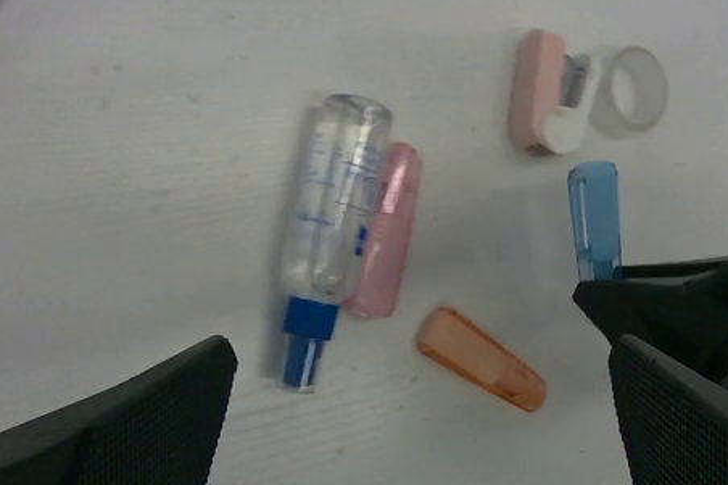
gap between jaw tips and the pink highlighter near (376,298) (cm)? Reply in plain English.

The fingertips are 14.9 centimetres from the pink highlighter near (376,298).

How far are the pincers' tips from the orange highlighter near (450,339) (cm)? Reply in plain English.

I estimate 16.6 centimetres.

